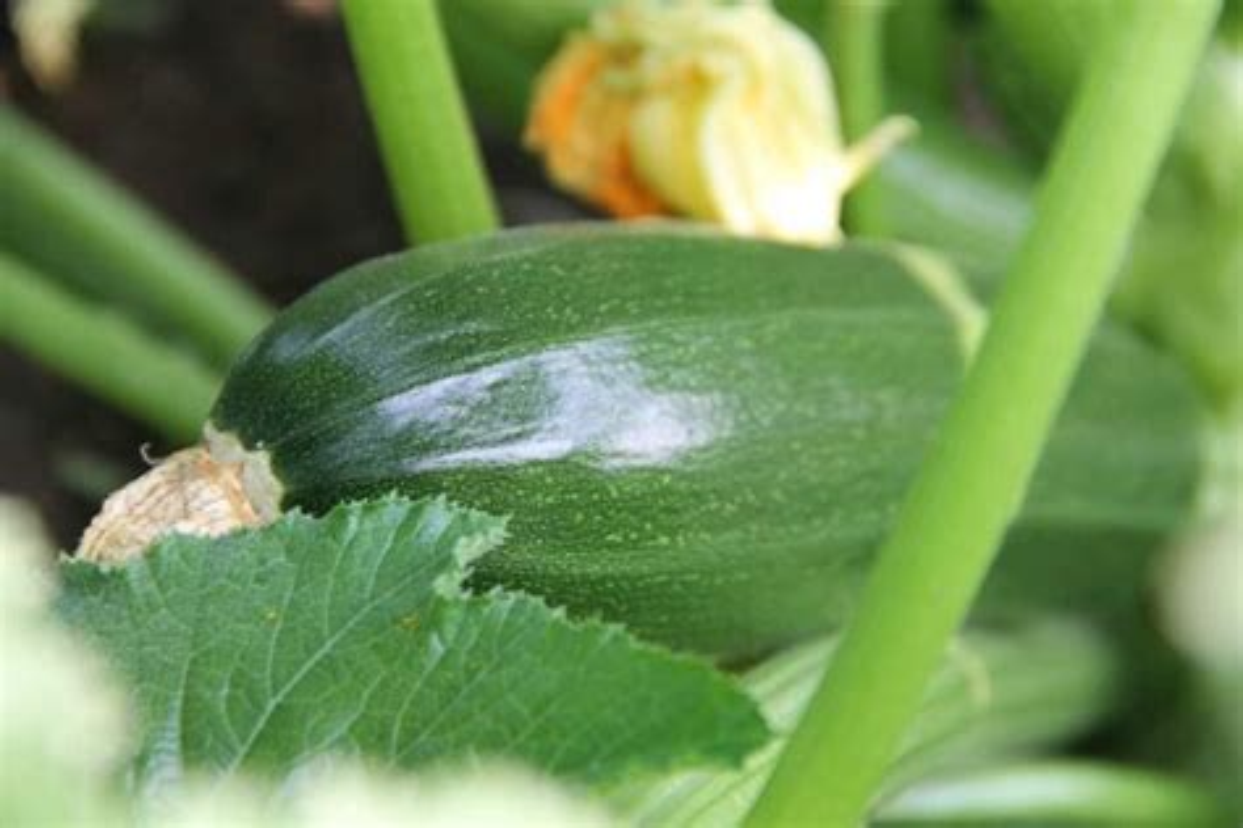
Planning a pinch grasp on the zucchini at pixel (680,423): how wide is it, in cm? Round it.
8 cm.
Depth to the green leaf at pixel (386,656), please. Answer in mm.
555 mm.
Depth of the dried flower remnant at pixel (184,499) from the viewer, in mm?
618 mm.
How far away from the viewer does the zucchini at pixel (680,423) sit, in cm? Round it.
66 cm.
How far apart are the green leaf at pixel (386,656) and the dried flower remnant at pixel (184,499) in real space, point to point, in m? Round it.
0.08 m.
